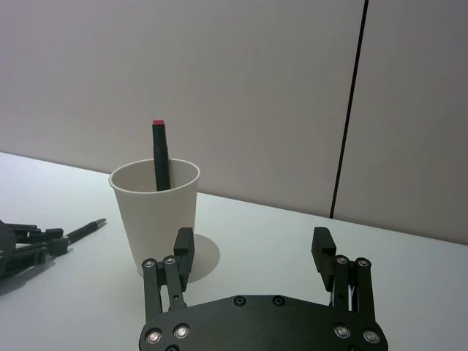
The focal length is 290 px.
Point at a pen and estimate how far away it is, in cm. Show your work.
Pixel: (91, 227)
Endpoints: (68, 239), (105, 219)
Apparent size = √((105 - 68)² + (239 - 219)²) = 42 px
Actual size ≈ 5.7 cm
Depth = focal length × actual size / apparent size = 290 × 5.7 / 42 = 39.4 cm
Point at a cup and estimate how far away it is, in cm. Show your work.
Pixel: (153, 215)
Endpoints: (123, 223), (195, 201)
Apparent size = √((195 - 123)² + (223 - 201)²) = 75 px
Actual size ≈ 7.2 cm
Depth = focal length × actual size / apparent size = 290 × 7.2 / 75 = 27.8 cm
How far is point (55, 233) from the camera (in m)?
0.347
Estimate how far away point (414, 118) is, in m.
0.346
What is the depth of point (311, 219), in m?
0.426
